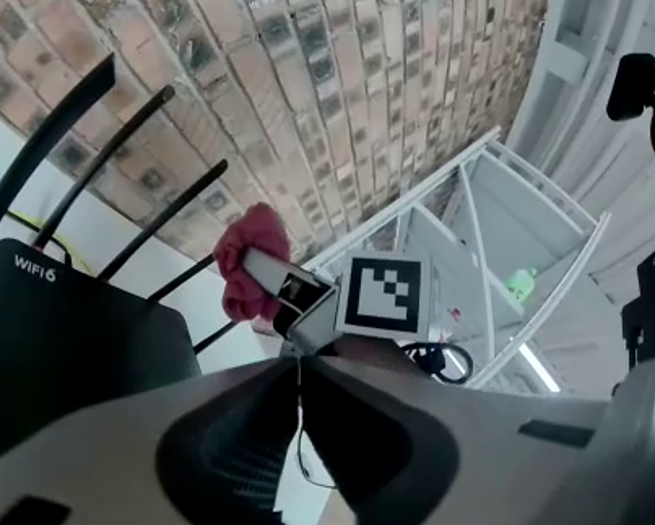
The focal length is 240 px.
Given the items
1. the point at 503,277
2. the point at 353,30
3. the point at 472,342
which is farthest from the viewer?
the point at 503,277

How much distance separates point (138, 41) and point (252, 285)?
1.156ft

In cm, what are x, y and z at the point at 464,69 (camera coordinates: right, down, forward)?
(44.1, -57.5, 57.8)

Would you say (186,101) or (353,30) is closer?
(186,101)

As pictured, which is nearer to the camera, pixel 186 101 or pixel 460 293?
pixel 186 101

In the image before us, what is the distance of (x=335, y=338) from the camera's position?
0.19 meters

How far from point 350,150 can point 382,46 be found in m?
0.26

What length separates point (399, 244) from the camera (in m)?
1.28

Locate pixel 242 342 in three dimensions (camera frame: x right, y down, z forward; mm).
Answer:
(-204, 201, 576)

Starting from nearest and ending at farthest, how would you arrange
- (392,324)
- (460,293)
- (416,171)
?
1. (392,324)
2. (416,171)
3. (460,293)

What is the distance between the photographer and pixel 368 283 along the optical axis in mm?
185

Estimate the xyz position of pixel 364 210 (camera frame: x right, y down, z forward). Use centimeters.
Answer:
(13.8, -18.7, 87.5)

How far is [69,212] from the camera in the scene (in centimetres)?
23.0

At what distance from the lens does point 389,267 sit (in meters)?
0.19

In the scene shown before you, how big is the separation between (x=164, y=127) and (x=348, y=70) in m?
0.36

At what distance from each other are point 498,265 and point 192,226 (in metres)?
1.58

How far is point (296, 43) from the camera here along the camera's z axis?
30.9 centimetres

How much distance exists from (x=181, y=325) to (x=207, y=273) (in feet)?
1.07

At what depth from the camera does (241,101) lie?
340 millimetres

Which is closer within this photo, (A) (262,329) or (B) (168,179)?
(B) (168,179)

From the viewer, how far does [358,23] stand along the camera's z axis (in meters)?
0.33

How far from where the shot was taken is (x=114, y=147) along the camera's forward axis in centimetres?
13.5

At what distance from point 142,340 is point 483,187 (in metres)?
1.37
